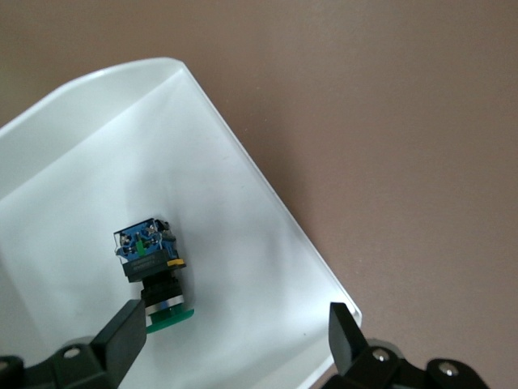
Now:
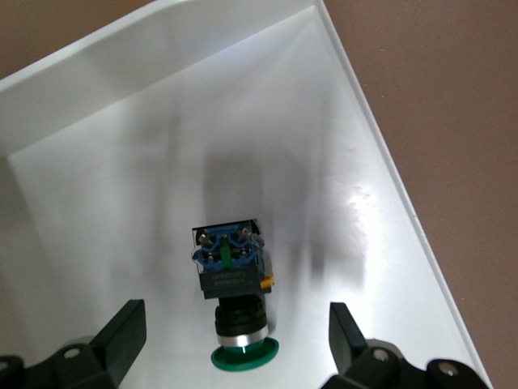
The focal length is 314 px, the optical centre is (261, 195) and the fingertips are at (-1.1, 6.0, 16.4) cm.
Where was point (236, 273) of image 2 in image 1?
[148, 258]
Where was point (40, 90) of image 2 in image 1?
out of view
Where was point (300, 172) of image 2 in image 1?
[192, 182]
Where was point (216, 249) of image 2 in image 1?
[133, 244]
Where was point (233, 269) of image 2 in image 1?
[145, 255]
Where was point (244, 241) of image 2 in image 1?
[152, 234]
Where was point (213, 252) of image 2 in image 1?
[131, 247]
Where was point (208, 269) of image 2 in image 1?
[128, 259]
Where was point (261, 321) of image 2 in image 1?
[176, 290]
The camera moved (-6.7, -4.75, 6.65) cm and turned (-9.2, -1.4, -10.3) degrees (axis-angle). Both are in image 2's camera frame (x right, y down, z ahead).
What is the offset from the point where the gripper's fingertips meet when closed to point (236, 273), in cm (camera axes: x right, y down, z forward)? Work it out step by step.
Same point in image 1: (148, 258)
Lens distortion: small
Corrected for the turn = (148, 258) rotated by (9.2, 1.4, 10.3) degrees = (153, 187)
Shift in y = 187 - 273 = -86 px
Pixels from centre = 187 - 195 = -8 px
Depth = (focal length · move down - pixels from centre · move ahead) / shift = (314 · (-4.75) - (-8) · 6.65) / (-86) = (-1491.5 - (-53.2)) / (-86) = -1438.3 / (-86) = 16.7 cm
Right of the camera = (x - centre x) · depth / focal length = (236 - 261) · 16.7 / 314 = -1.3 cm
Down from the camera = (y - centre y) · depth / focal length = (273 - 195) · 16.7 / 314 = 4.1 cm
Offset = (right, down, depth) - fingertips = (-1.3, 4.1, 16.7) - (-1.1, 6.0, 16.4) = (-0.2, -1.9, 0.3) cm
Is that point where the fingertips would close? maybe
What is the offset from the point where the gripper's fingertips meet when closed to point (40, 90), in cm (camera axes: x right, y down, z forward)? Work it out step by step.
Same point in image 1: out of view, so can't triangulate
Depth by eye ≈ 15.6 cm
Right of the camera = (x - centre x) · depth / focal length = (40 - 261) · 15.6 / 314 = -11.0 cm
Down from the camera = (y - centre y) · depth / focal length = (90 - 195) · 15.6 / 314 = -5.2 cm
Offset = (right, down, depth) - fingertips = (-11.0, -5.2, 15.6) - (-1.1, 6.0, 16.4) = (-9.9, -11.2, -0.8) cm
Is that point where the fingertips would close? no
